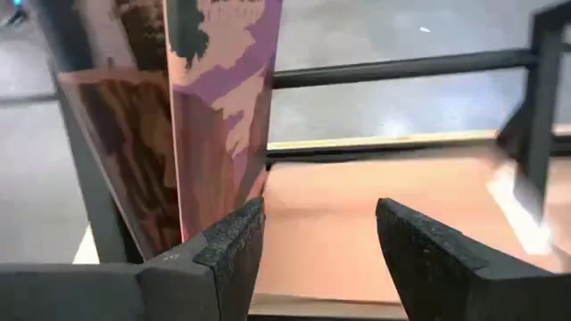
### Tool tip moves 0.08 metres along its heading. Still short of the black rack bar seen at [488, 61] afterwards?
yes

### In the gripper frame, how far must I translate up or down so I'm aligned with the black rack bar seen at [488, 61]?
The gripper should go 0.054 metres up.

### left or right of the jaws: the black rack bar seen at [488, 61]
Right, as far as I can tell.

